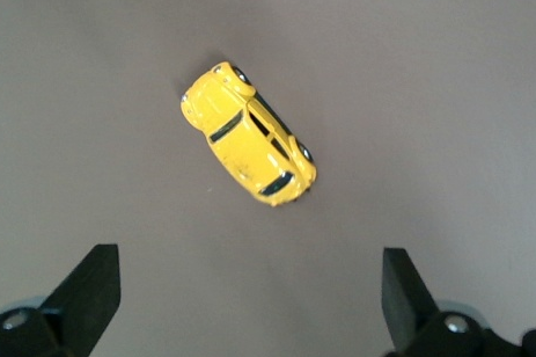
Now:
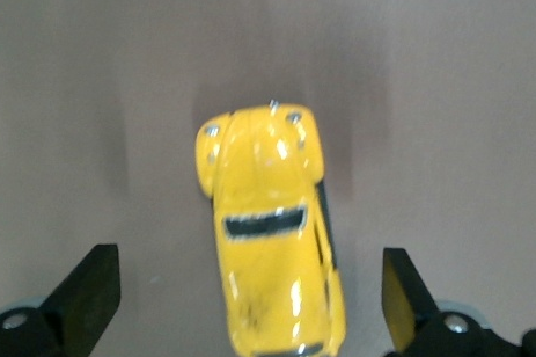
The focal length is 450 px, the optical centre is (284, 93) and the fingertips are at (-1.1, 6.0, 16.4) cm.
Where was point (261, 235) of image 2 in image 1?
[226, 133]
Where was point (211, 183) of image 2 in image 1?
[196, 123]
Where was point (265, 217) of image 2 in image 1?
[226, 124]
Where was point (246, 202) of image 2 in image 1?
[215, 123]
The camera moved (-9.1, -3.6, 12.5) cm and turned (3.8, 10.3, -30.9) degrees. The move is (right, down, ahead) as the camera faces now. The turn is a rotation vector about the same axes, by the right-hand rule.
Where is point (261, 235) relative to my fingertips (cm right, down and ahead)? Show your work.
In image 1: (226, 133)
Lens distortion: small
Corrected for the turn = (226, 133) rotated by (-3.8, -10.3, 30.9) degrees = (123, 105)
Shift in x = 123 - 261 = -138 px
Pixels from centre = 123 - 284 = -161 px
Depth = (focal length * move right - pixels from centre * move ahead) / shift = (450 * (-9.1) - (-161) * 12.5) / (-138) = (-4095 - (-2012.5)) / (-138) = -2082.5 / (-138) = 15.1 cm
Right of the camera = (x - centre x) * depth / focal length = (261 - 284) * 15.1 / 450 = -0.8 cm
Down from the camera = (y - centre y) * depth / focal length = (235 - 93) * 15.1 / 450 = 4.8 cm
Offset = (right, down, depth) - fingertips = (-0.8, 4.8, 15.1) - (-1.1, 6.0, 16.4) = (0.3, -1.2, -1.3) cm
Would the fingertips close on that exact spot? maybe
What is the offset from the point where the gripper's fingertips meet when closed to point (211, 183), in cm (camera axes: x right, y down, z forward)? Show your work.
In image 1: (196, 123)
Lens distortion: small
Corrected for the turn = (196, 123) rotated by (-3.8, -10.3, 30.9) degrees = (100, 80)
Shift in x = 100 - 211 = -111 px
Pixels from centre = 100 - 284 = -184 px
Depth = (focal length * move right - pixels from centre * move ahead) / shift = (450 * (-9.1) - (-184) * 12.5) / (-111) = (-4095 - (-2300)) / (-111) = -1795 / (-111) = 16.2 cm
Right of the camera = (x - centre x) * depth / focal length = (211 - 284) * 16.2 / 450 = -2.6 cm
Down from the camera = (y - centre y) * depth / focal length = (183 - 93) * 16.2 / 450 = 3.2 cm
Offset = (right, down, depth) - fingertips = (-2.6, 3.2, 16.2) - (-1.1, 6.0, 16.4) = (-1.5, -2.8, -0.2) cm
Would the fingertips close on that exact spot? no
